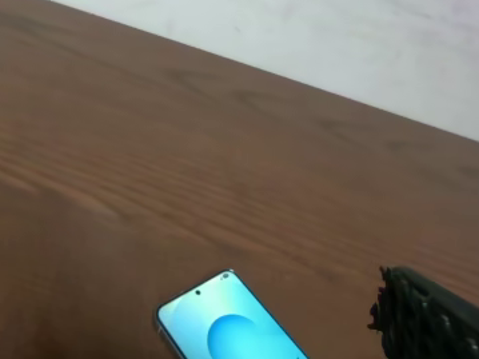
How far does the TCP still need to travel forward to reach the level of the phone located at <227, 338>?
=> 108 mm
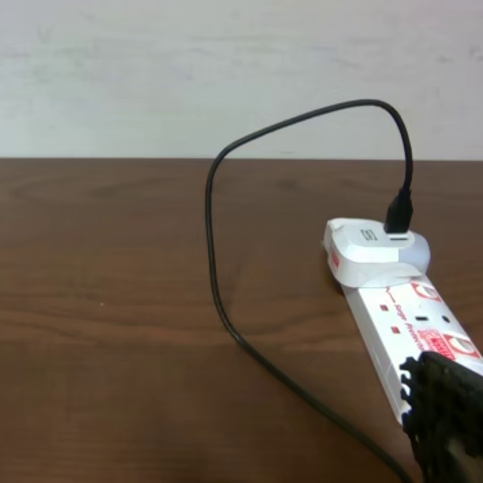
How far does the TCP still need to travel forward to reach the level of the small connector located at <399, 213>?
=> 239 mm
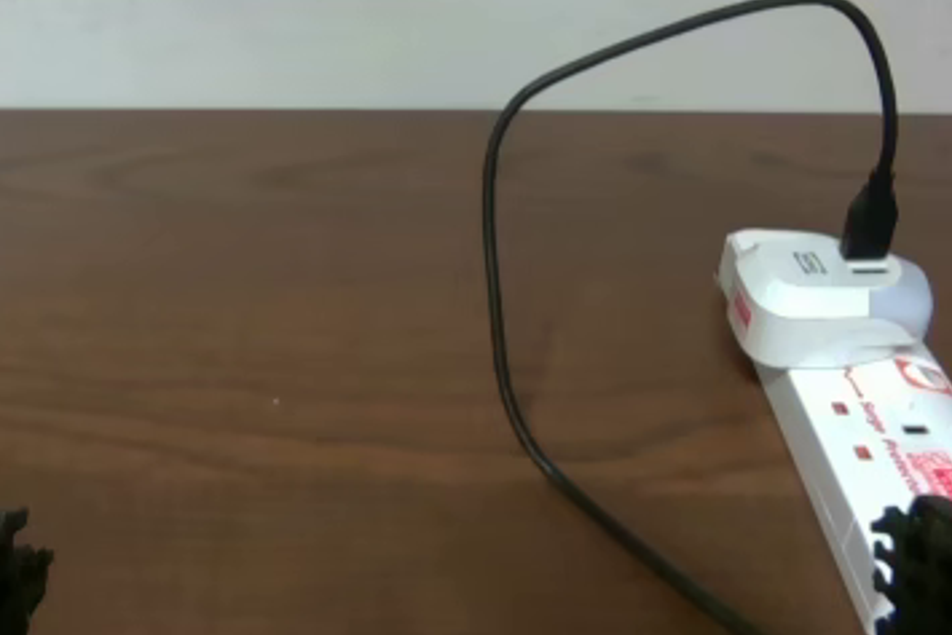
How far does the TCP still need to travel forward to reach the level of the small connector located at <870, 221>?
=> 239 mm
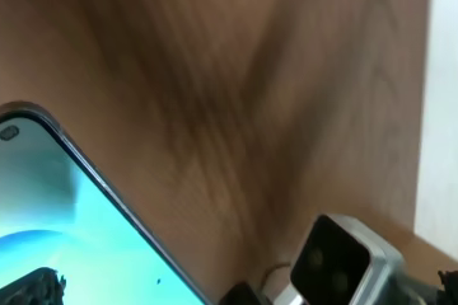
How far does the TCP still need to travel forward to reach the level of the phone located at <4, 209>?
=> 14 mm
